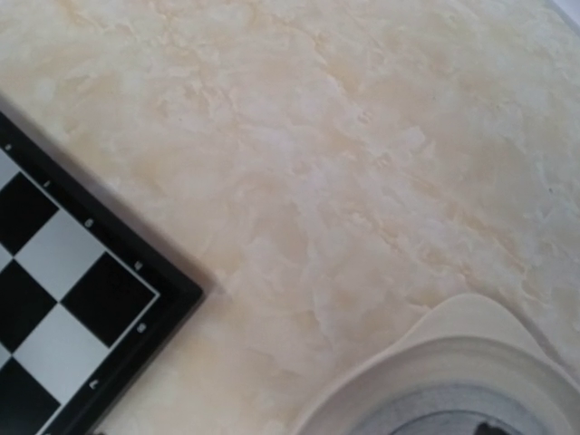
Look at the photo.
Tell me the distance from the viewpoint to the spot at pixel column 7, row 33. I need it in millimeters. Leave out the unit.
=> 256
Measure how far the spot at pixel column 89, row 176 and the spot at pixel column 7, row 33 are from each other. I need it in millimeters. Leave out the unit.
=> 124
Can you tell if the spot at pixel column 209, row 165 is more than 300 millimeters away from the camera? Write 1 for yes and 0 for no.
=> 0
